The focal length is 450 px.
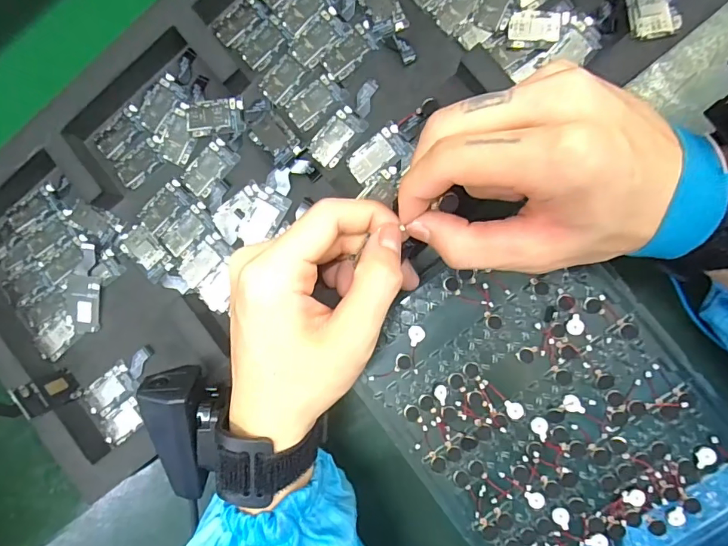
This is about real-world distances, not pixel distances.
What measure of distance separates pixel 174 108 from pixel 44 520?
306 mm

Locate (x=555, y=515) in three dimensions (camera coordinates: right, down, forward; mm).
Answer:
(116, 147, 278)

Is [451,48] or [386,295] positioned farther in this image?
[451,48]

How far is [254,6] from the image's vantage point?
28.9 cm

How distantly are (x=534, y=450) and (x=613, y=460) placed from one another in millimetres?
46

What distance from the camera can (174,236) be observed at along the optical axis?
29.5 cm

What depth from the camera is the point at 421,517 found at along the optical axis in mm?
294

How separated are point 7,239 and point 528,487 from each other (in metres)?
0.386

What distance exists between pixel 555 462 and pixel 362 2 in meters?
0.308

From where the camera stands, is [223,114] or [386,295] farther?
[223,114]

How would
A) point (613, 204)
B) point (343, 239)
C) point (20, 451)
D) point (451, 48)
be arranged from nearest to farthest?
point (613, 204) < point (343, 239) < point (451, 48) < point (20, 451)

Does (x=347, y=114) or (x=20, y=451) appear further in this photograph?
(x=20, y=451)

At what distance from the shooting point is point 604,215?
0.179m

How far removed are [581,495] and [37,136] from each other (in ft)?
1.349

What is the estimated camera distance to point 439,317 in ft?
0.948

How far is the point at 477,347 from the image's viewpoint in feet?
0.936

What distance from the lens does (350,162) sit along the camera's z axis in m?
0.284

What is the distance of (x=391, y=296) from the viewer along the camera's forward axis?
20.0 centimetres

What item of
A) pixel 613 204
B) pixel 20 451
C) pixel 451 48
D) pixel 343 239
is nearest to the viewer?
pixel 613 204

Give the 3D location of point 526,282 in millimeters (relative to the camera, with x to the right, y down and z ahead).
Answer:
(100, 6, 282)

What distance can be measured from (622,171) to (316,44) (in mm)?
201

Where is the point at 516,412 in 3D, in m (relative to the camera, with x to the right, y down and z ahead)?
(0.094, 0.086, 0.280)

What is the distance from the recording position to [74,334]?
0.989 ft
